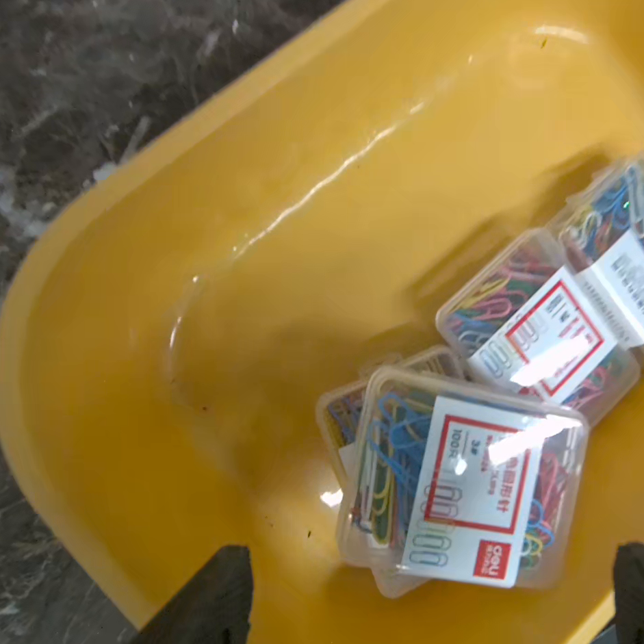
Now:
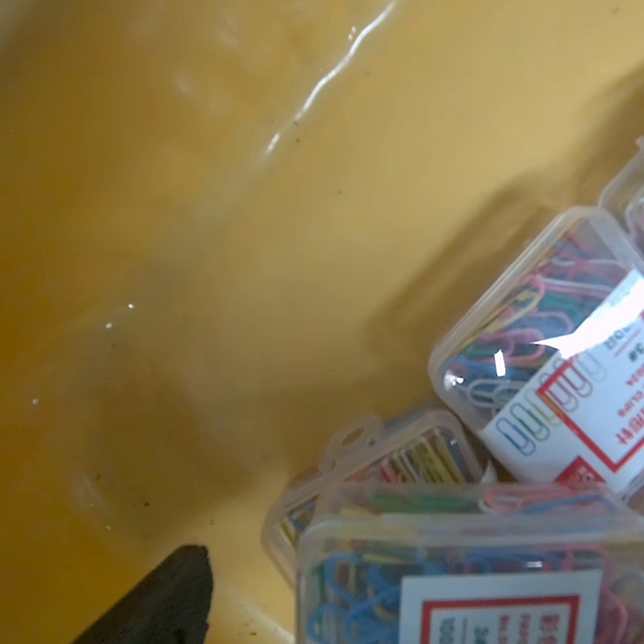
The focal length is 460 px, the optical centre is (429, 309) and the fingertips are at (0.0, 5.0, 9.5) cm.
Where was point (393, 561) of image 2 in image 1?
[421, 405]
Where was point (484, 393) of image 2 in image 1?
[470, 340]
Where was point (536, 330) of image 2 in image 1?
[506, 300]
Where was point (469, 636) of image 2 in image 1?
[468, 445]
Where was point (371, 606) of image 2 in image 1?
[405, 425]
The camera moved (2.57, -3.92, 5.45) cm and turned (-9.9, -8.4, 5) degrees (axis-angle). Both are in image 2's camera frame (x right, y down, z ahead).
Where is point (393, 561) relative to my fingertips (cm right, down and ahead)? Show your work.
Match in image 1: (421, 405)
Lens distortion: small
With the camera's turn undone = (421, 405) rotated by (9.9, 8.4, -5) degrees = (493, 322)
Parallax in y = 322 - 561 = -239 px
Pixels from centre = 322 - 309 = 13 px
Depth = (focal length * move down - pixels from centre * move ahead) / parallax = (460 * (-3.92) - 13 * 5.45) / (-239) = (-1803.2 - 70.85) / (-239) = -1874.05 / (-239) = 7.8 cm
Right of the camera ≈ -0.6 cm
Down from the camera ≈ 4.0 cm
From the fingertips = (right, down, depth) - fingertips = (-0.6, 4.0, 7.8) - (0.0, 5.0, 9.5) = (-0.6, -1.0, -1.7) cm
Would the fingertips close on that exact spot? maybe
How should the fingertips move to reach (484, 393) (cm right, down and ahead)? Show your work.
Match in image 1: (470, 340)
Lens distortion: small
With the camera's turn undone = (470, 340) rotated by (9.9, 8.4, -5) degrees = (539, 253)
Parallax in y = 253 - 393 = -140 px
Pixels from centre = 253 - 309 = -56 px
Depth = (focal length * move down - pixels from centre * move ahead) / parallax = (460 * (-3.92) - (-56) * 5.45) / (-140) = (-1803.2 - (-305.2)) / (-140) = -1498 / (-140) = 10.7 cm
Right of the camera ≈ 1.3 cm
Down from the camera ≈ 1.8 cm
From the fingertips = (right, down, depth) - fingertips = (1.3, 1.8, 10.7) - (0.0, 5.0, 9.5) = (1.3, -3.2, 1.2) cm
Would the fingertips close on that exact spot? no
